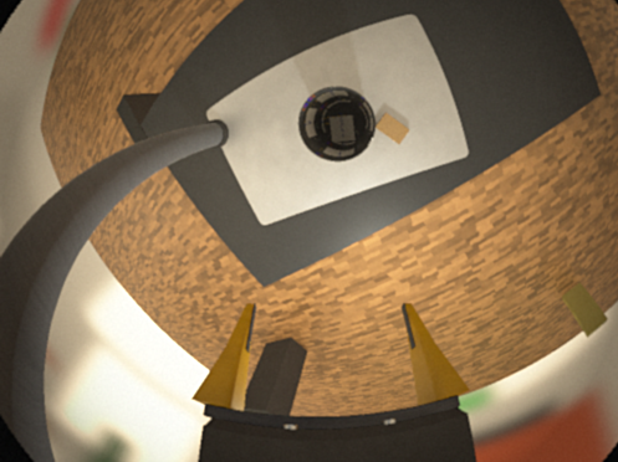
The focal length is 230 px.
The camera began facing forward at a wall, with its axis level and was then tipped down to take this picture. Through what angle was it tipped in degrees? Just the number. 59
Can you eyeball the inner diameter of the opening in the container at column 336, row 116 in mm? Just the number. 131
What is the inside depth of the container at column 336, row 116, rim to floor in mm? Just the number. 204
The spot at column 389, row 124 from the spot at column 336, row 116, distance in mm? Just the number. 137
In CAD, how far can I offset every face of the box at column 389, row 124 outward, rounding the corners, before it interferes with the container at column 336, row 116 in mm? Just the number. 19
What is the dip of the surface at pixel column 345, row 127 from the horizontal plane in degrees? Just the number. 0
